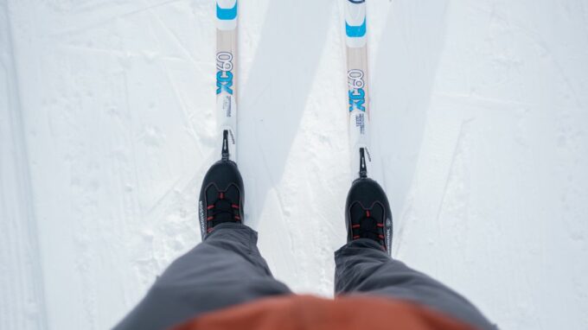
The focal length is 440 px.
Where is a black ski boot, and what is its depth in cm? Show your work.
Position in the image: (220, 196)
Opposite edges: (203, 239), (229, 161)
Apparent span = sqrt((229 - 203)^2 + (239 - 161)^2) = 82 px
Actual span: about 19.5 cm
Depth = focal length * actual span / apparent span = 440 * 19.5 / 82 = 104.6 cm
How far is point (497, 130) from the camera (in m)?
1.096
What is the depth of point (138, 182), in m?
1.065
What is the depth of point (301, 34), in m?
1.112
